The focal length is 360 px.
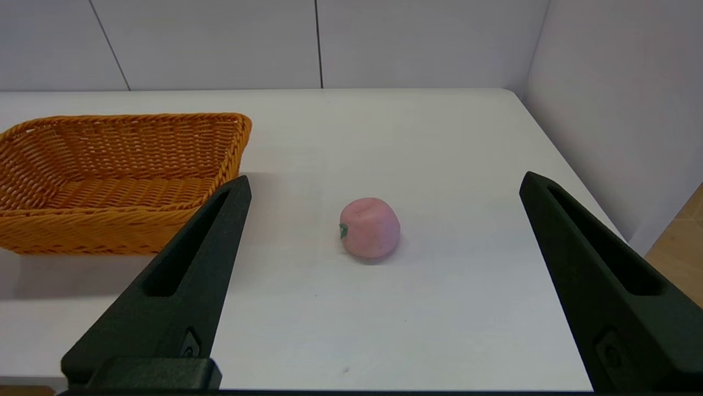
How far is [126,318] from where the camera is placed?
7.0 centimetres

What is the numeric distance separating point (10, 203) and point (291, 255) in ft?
1.07

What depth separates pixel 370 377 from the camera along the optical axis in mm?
265

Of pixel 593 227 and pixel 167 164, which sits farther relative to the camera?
pixel 167 164

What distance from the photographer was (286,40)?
62.8 centimetres

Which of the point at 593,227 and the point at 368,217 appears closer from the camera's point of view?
the point at 593,227

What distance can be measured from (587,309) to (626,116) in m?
0.43

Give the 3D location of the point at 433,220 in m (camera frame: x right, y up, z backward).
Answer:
(0.090, -0.024, -0.394)

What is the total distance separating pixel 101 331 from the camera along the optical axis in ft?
0.22

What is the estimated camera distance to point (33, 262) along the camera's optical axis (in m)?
0.36

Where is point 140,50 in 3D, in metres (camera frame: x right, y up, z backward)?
(-0.391, 0.272, -0.651)

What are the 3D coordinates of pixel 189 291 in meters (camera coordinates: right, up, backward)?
(-0.036, -0.021, -0.078)

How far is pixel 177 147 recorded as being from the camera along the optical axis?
0.44 meters

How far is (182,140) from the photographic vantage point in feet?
1.43

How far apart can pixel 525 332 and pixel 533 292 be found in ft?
0.14

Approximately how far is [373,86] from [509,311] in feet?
1.63

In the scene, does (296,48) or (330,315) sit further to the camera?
(296,48)

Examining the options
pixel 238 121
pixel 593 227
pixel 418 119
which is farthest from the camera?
pixel 418 119

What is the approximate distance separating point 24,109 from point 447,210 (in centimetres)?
78.2

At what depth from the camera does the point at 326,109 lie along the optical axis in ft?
2.03

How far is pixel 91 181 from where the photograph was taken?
0.46 m

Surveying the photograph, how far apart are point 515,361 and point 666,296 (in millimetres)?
227

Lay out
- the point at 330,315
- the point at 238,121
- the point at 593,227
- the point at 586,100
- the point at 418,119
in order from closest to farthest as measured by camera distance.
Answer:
the point at 593,227 → the point at 330,315 → the point at 238,121 → the point at 586,100 → the point at 418,119
